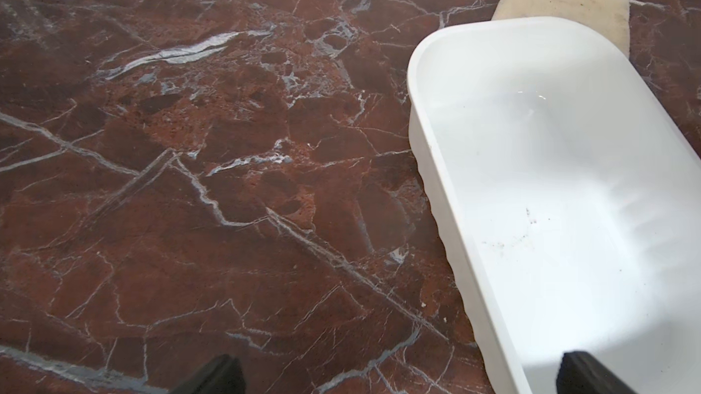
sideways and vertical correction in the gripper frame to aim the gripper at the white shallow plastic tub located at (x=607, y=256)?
right by 147 mm; down by 63 mm
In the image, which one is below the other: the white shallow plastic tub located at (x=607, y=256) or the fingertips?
the fingertips
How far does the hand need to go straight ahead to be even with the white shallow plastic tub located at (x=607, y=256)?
around 125 mm
